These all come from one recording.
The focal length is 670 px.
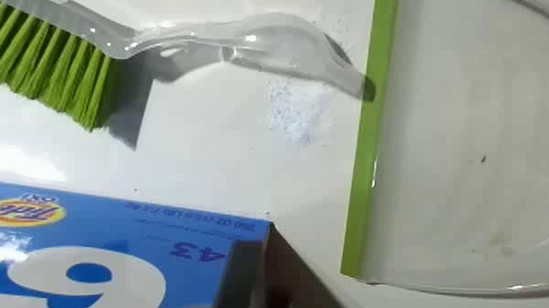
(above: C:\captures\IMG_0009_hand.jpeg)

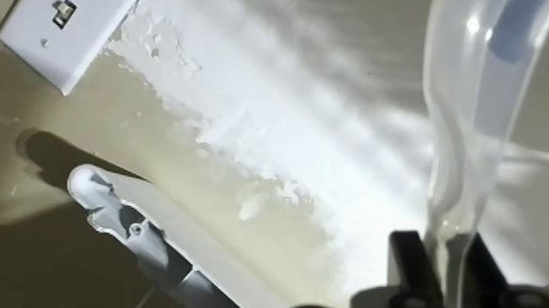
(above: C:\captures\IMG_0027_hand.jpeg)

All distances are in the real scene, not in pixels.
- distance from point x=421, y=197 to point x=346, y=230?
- ~6.7 cm
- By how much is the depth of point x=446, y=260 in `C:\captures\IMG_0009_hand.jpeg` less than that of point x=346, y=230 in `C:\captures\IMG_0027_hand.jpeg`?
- 9.7 cm
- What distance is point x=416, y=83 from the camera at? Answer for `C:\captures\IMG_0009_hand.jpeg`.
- ~40.6 cm
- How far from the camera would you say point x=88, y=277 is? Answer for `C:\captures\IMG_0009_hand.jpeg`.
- ~35.1 cm
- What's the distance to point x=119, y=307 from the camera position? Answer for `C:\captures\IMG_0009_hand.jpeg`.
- ~32.5 cm
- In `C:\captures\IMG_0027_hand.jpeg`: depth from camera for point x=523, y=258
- ~50.9 cm
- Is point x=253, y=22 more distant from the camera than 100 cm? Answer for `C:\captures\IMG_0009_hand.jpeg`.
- No
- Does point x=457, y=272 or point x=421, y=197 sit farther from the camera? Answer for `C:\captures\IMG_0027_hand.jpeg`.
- Point x=421, y=197
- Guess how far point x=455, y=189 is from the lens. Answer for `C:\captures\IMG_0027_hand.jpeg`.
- ~15.5 cm
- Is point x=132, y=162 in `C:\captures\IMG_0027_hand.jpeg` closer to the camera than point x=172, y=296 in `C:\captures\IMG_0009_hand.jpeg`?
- No
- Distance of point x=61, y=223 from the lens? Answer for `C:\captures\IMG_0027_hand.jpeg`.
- ~58.9 cm
